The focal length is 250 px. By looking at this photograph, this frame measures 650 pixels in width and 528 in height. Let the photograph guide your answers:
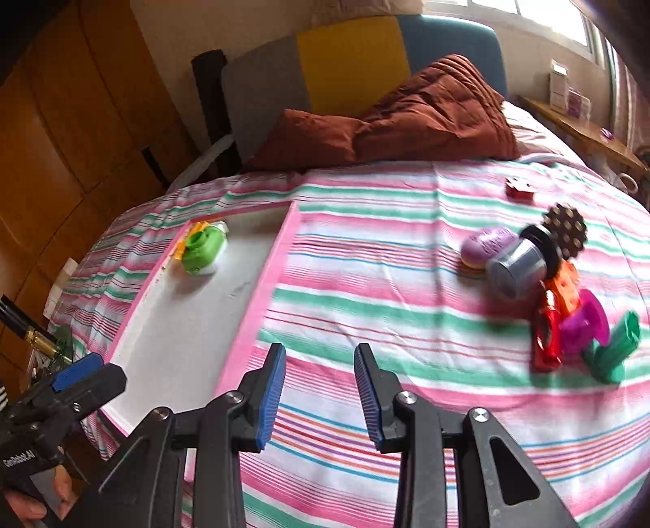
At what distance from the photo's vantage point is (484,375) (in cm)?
14.6

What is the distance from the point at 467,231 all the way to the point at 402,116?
228mm

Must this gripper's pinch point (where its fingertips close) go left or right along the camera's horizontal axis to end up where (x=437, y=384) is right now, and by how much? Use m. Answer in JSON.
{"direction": "right", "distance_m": 0.083}

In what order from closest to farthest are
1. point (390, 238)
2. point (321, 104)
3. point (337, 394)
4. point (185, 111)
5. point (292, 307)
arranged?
point (337, 394) < point (292, 307) < point (390, 238) < point (321, 104) < point (185, 111)

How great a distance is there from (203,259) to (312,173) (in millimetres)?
224

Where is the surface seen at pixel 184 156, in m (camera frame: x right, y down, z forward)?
(-0.810, -0.757, 1.192)

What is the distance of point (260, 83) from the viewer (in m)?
0.726

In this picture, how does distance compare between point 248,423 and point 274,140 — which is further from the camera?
point 274,140

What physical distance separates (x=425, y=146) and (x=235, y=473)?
42.4 centimetres

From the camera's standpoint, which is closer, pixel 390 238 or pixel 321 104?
pixel 390 238

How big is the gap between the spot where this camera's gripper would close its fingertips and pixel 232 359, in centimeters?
8.1

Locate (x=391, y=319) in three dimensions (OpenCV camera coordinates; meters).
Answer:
(0.059, 0.030, 0.197)

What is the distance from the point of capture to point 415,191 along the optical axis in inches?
11.70

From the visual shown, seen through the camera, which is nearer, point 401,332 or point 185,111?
point 401,332

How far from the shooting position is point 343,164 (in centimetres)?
36.5

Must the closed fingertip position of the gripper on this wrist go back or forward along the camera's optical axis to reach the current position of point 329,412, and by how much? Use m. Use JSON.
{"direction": "forward", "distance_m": 0.031}

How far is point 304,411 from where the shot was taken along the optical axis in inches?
6.44

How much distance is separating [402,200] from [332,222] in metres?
0.096

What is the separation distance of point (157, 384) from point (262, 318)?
0.459 ft

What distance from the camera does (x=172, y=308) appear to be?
0.267 m

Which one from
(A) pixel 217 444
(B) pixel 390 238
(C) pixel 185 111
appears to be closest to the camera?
(A) pixel 217 444

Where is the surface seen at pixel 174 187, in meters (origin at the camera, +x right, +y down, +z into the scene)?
(-0.488, -0.324, 0.690)

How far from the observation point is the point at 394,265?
0.760 feet

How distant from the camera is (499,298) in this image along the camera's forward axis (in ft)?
0.594

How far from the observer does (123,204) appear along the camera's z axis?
865 mm

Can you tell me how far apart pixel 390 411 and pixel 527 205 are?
344mm

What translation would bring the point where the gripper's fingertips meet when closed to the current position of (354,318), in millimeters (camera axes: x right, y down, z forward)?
(28, -7, 76)
